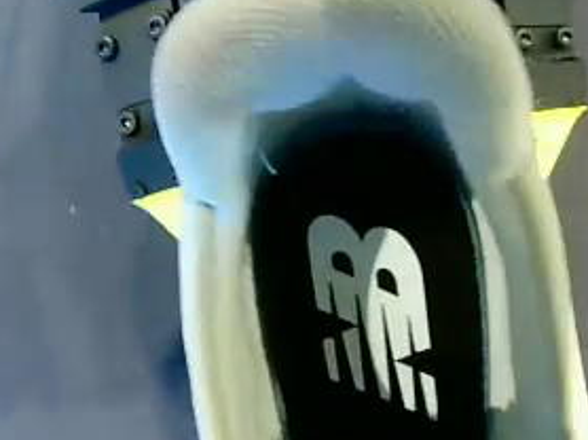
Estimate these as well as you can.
(1) Taking 7.5 inches as the threshold, is the insole at pixel (x=381, y=267) beyond it from the camera?
Solution: No.
(2) What depth would a depth sensor at the camera report for the surface at (x=130, y=189)?
Solution: ~4.3 inches.
(3) Tell me which of the surface at (x=563, y=225) and the surface at (x=174, y=257) is more distant from the lens.
Solution: The surface at (x=174, y=257).
(4) please estimate depth for the surface at (x=582, y=225)
Solution: ~5.5 inches.
(5) Now find how far the insole at pixel (x=381, y=267) is from the surface at (x=553, y=45).
Solution: ~2.9 inches.
(6) The surface at (x=553, y=45) is how far from the camera?
Solution: ~3.7 inches.
(7) Calculate the distance from the surface at (x=362, y=263) to the surface at (x=174, y=257).
Solution: ~3.4 inches.
(8) What's the distance to the surface at (x=362, y=263) from the camera position?
Solution: ~4.3 inches.
